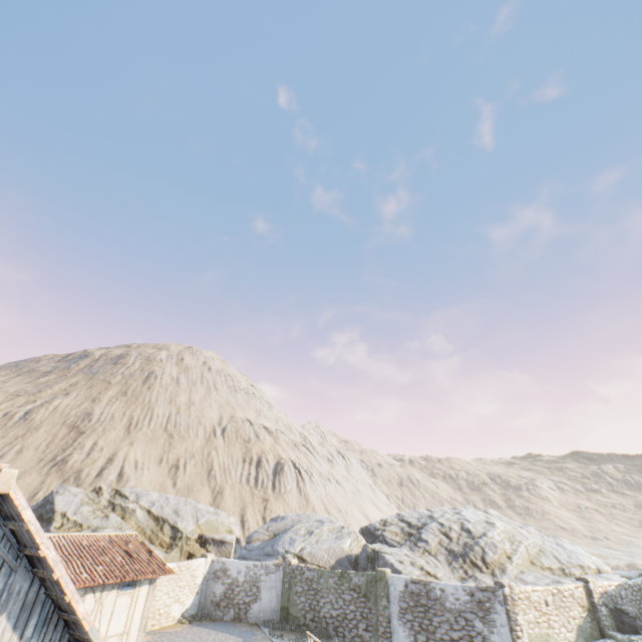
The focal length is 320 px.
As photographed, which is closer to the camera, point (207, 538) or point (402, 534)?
point (207, 538)

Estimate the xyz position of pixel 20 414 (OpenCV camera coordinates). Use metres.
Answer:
(-47.38, 14.79, 50.62)

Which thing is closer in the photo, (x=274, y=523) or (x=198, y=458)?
(x=274, y=523)

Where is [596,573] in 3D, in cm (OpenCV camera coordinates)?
(1914, 1754, 2231)

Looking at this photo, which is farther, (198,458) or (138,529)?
(198,458)

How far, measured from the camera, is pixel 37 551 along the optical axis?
5.07 meters

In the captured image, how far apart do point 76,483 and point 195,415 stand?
81.2 feet

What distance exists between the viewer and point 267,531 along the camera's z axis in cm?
2702

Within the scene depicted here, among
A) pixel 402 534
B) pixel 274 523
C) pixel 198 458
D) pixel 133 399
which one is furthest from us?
pixel 133 399

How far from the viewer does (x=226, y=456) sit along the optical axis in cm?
5394

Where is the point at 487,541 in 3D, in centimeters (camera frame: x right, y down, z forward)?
(1202, 1594, 2323)

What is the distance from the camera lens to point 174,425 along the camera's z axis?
189 feet

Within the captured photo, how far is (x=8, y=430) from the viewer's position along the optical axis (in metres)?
46.7

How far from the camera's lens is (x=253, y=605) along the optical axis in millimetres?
19906

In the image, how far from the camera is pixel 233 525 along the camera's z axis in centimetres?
2823

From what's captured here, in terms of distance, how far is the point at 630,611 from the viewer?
16.8 metres

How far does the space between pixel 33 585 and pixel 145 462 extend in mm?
48845

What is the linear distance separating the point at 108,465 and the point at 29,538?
4720 cm

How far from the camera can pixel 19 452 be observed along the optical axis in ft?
141

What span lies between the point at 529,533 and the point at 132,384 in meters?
68.5

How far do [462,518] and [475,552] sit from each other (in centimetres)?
533

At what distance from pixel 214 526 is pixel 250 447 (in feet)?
109

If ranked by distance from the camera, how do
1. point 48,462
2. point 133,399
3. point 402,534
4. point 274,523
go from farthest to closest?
point 133,399 → point 48,462 → point 274,523 → point 402,534
